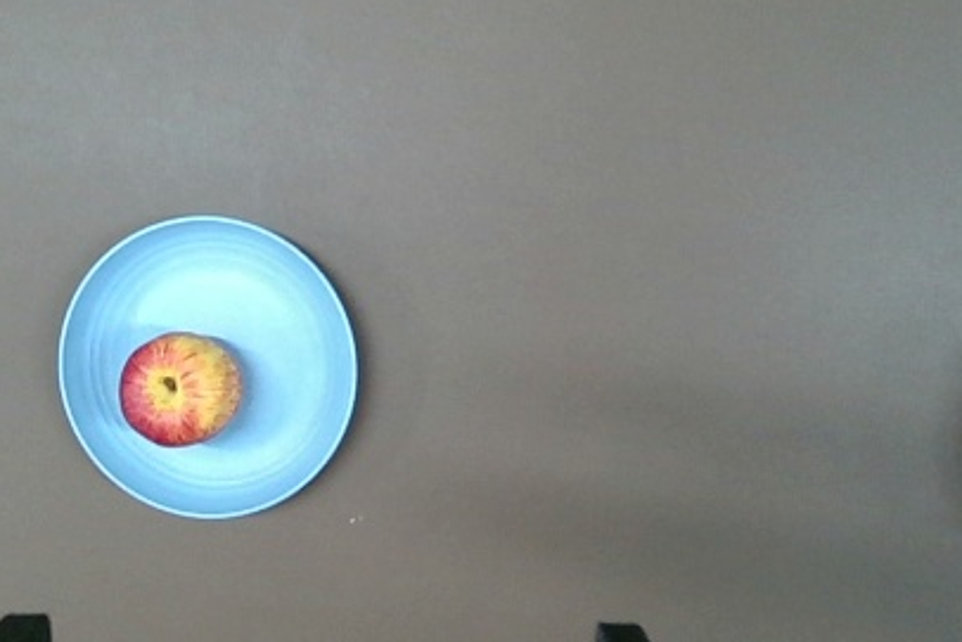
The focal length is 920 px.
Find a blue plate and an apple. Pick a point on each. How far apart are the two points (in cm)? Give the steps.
Blue plate: at (223, 278), depth: about 61.1 cm
Apple: at (181, 380), depth: about 55.9 cm
Offset across the image: about 6.7 cm
Depth offset = 61.1 - 55.9 = 5.2 cm
Total distance = sqrt(offset across the image^2 + depth offset^2) = sqrt(6.7^2 + 5.2^2) = 8.5 cm
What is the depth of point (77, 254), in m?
0.624
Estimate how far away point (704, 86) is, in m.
0.580
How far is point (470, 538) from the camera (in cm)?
61.8
